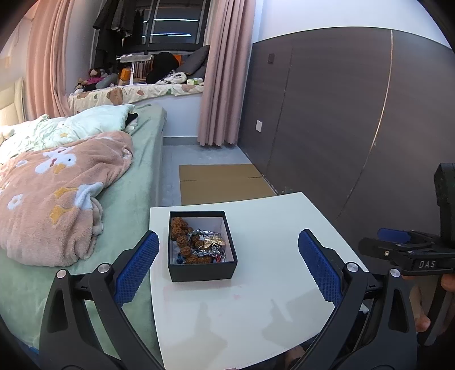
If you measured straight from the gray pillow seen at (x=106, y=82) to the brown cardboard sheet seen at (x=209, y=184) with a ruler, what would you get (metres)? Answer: 1.861 m
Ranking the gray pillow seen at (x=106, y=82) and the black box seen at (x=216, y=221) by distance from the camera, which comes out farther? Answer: the gray pillow
